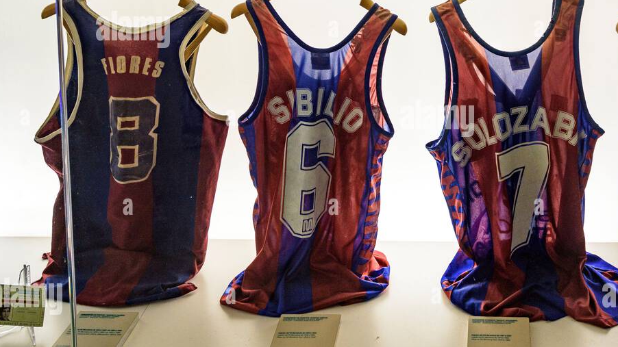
The basketball jersey at <523, 176> is at a depth of 356 cm.
The camera is separated from the small label placard at <96, 335> by 333 cm.
The distance of the small label placard at <96, 335> from the basketball jersey at <523, 176> is about 114 cm.
